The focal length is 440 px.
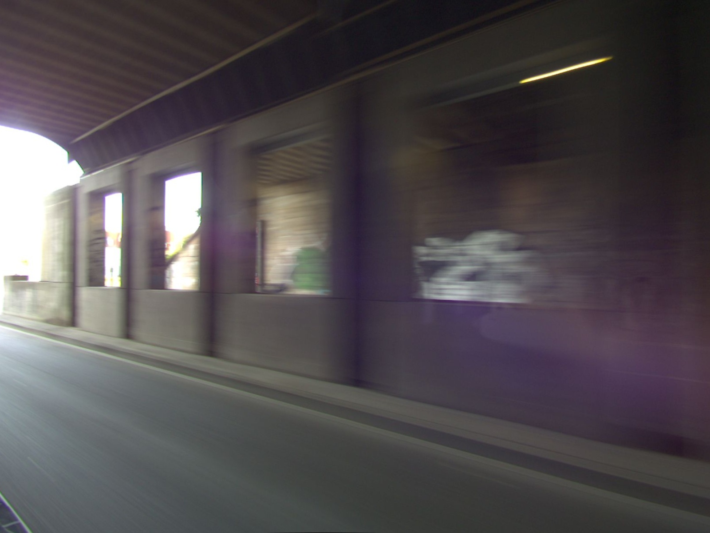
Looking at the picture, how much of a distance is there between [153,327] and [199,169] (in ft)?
10.5

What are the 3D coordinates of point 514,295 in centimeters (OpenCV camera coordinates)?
(168, 29, 480)

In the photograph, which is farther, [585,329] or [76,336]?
[76,336]

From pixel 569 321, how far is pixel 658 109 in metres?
1.85

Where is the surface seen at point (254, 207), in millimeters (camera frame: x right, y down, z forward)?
(-1627, -929, 7030)

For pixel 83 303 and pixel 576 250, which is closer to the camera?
pixel 576 250

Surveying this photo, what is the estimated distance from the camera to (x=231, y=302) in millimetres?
7009

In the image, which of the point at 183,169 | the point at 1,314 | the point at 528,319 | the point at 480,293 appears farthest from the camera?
the point at 1,314

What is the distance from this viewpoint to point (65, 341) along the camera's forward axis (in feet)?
31.3

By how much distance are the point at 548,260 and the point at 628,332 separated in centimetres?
675

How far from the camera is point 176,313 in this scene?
26.3ft

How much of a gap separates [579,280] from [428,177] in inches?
243

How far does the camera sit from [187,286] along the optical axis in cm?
845

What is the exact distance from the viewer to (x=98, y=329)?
10.1 m

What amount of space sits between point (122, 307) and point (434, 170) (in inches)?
299

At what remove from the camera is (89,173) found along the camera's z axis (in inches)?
414

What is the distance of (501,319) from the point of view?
4437 millimetres

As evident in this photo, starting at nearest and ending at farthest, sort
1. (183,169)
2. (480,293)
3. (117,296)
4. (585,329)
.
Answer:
(585,329) → (480,293) → (183,169) → (117,296)

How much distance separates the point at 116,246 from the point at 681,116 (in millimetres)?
9870

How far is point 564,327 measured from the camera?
408 centimetres

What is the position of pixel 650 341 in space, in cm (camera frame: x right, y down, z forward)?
(237, 59, 373)

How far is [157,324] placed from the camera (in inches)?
333

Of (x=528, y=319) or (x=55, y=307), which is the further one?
(x=55, y=307)
